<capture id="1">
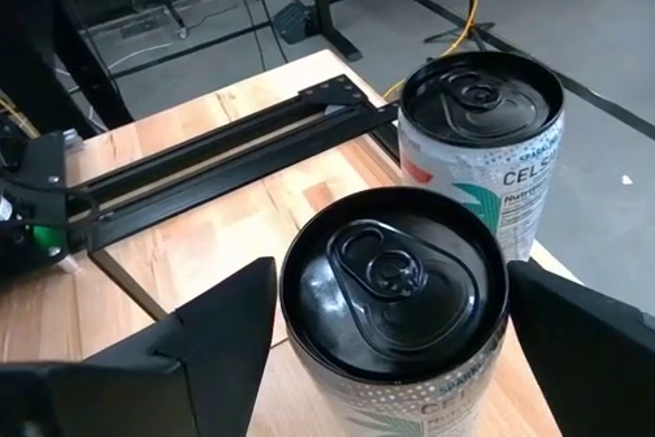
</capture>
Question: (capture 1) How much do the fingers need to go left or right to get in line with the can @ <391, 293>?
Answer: Left 0.4 centimetres.

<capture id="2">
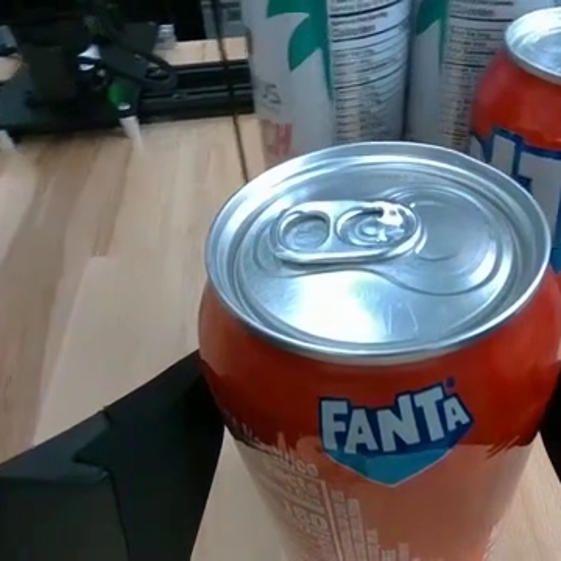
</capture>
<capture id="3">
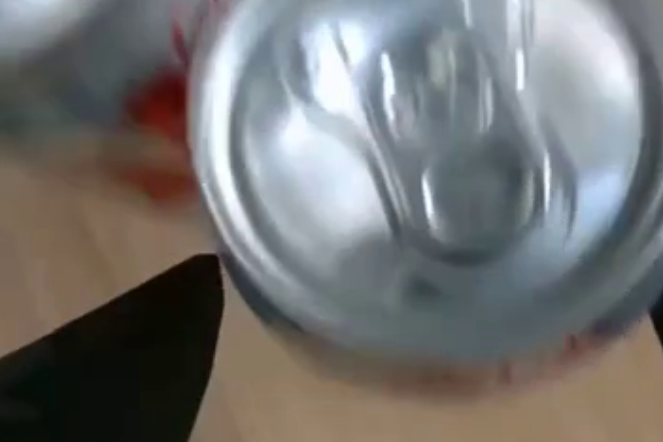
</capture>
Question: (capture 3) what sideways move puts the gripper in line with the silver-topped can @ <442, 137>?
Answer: Left 0.5 centimetres.

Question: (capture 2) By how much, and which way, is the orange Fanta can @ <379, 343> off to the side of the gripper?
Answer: Left 0.6 centimetres.

